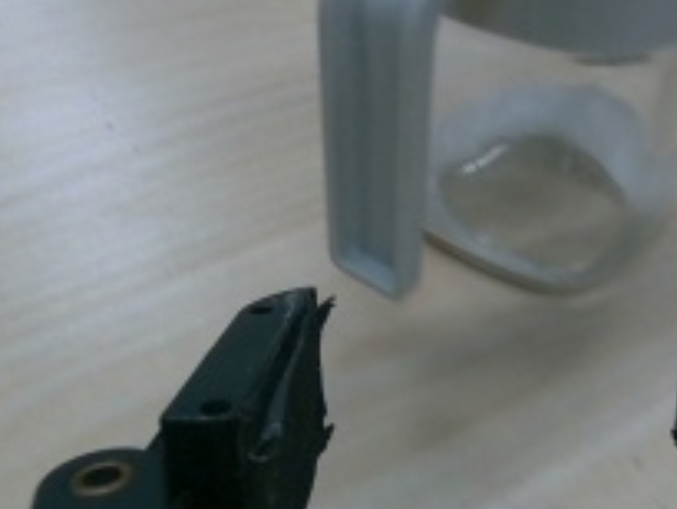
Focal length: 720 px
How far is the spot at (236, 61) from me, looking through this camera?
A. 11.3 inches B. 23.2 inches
A
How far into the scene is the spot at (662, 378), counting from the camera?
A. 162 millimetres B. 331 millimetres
A
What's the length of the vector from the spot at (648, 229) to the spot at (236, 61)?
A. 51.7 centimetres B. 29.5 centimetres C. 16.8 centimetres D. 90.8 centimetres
C
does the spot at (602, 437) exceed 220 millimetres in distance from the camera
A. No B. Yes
A
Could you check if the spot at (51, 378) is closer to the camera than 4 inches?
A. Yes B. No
B
